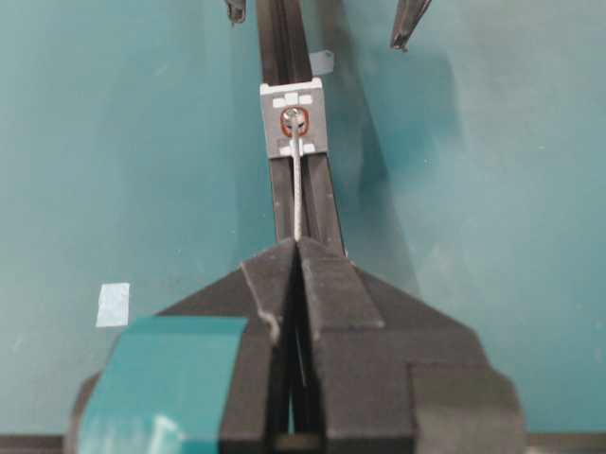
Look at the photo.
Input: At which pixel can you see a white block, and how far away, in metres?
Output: (295, 117), 0.192 m
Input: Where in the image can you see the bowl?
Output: no bowl in view
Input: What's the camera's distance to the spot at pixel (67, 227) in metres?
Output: approx. 0.238 m
